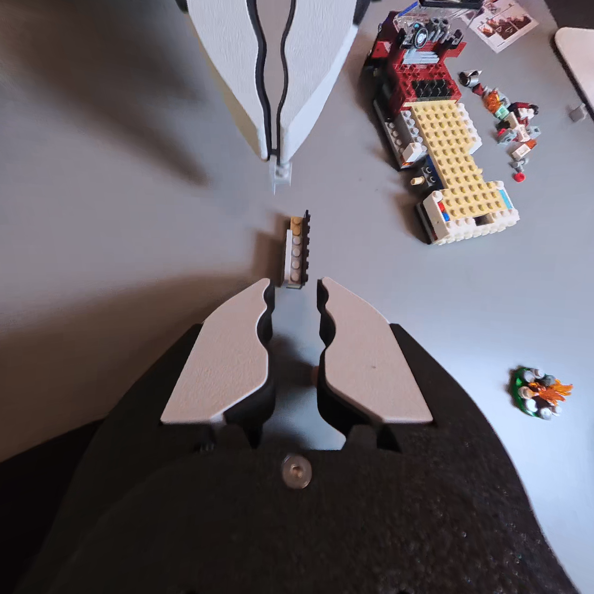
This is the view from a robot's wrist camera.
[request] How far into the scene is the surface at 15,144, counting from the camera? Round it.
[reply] 0.15 m.
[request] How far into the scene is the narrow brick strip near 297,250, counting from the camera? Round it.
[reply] 0.16 m.
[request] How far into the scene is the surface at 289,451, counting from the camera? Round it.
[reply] 0.05 m.
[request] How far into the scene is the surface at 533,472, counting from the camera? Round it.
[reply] 0.16 m.
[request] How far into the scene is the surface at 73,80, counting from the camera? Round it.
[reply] 0.17 m.
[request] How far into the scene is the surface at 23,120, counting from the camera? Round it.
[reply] 0.15 m.
